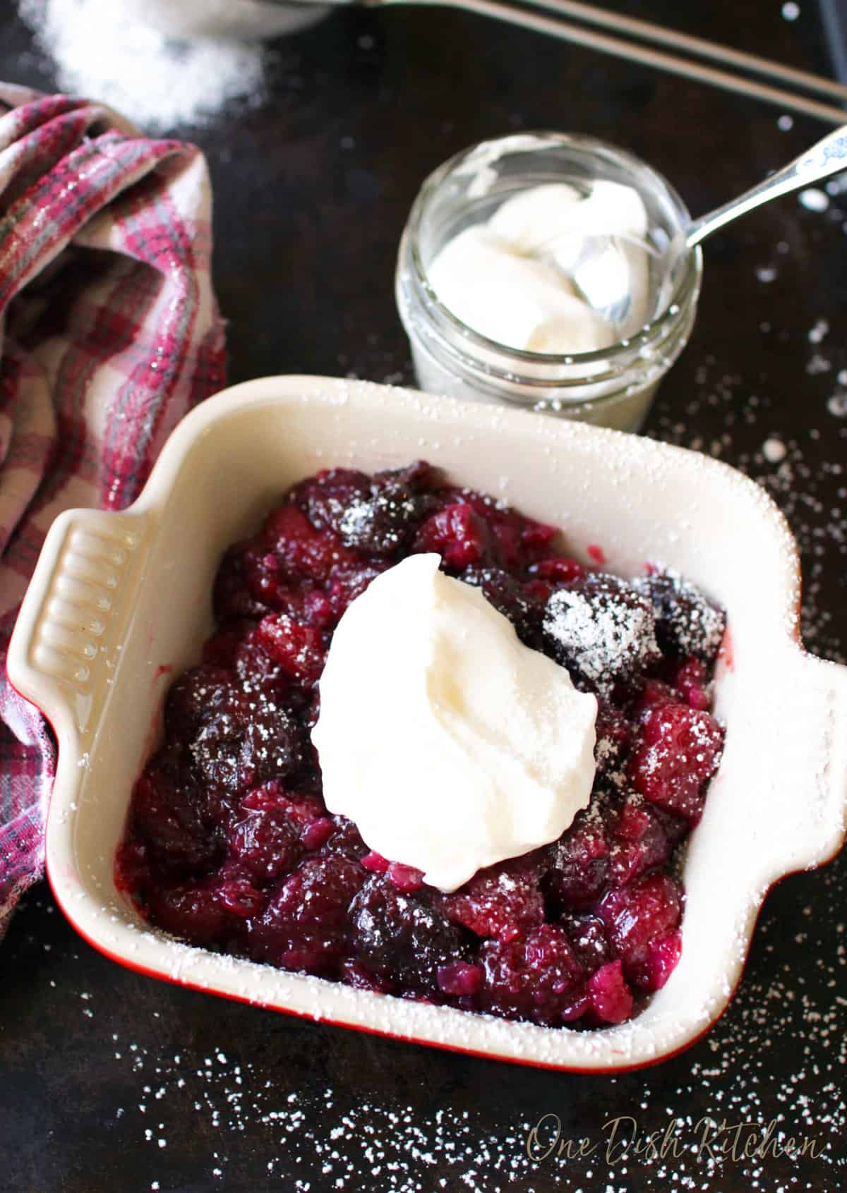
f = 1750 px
### What gripper opening do I need for the red berry piece near x=677, y=758?
My estimate is 2.2 centimeters.

### What gripper opening do I need for the glass jar near x=525, y=371?
My estimate is 6.9 centimeters.

### What gripper opening do I need for the cooked cherry filling near x=317, y=864?
My estimate is 10.7 centimeters.

